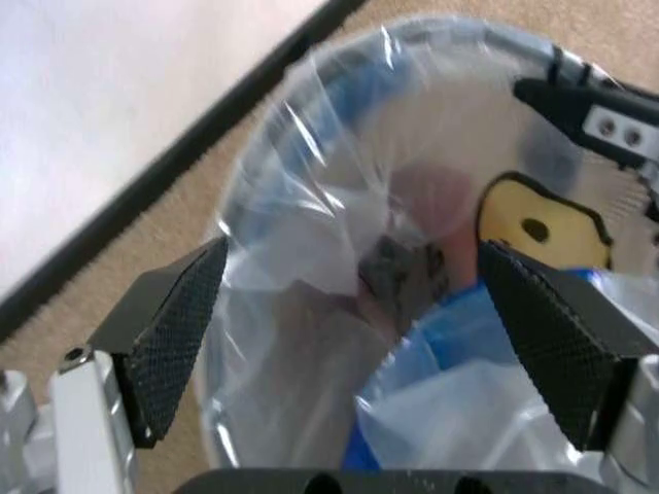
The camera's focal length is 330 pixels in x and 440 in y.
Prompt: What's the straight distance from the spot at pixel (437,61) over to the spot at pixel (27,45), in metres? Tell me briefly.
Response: Around 0.323 meters.

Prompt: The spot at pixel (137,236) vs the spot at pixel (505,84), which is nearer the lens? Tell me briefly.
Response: That's the spot at pixel (505,84).

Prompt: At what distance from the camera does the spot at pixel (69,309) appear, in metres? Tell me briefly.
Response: The depth is 0.461 meters.

